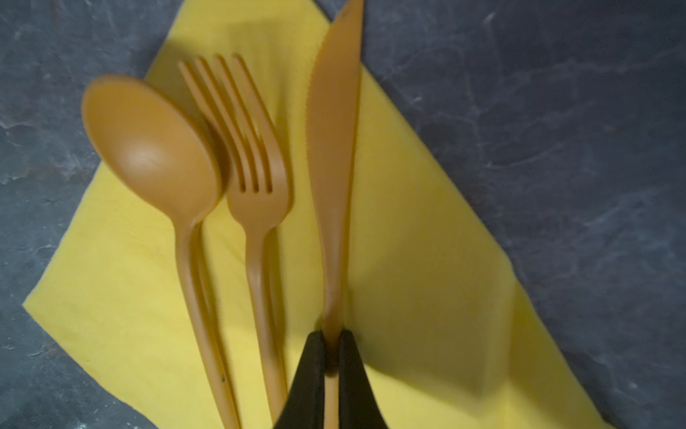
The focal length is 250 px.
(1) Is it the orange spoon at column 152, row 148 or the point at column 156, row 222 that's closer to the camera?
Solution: The orange spoon at column 152, row 148.
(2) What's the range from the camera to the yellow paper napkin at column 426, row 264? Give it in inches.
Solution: 3.2 inches.
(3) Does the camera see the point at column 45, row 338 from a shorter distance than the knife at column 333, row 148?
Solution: Nope.
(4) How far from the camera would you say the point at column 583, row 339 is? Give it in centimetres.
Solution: 8.1 centimetres.
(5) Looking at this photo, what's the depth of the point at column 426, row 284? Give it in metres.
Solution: 0.083 metres.
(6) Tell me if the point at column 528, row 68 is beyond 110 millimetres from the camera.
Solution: Nope.
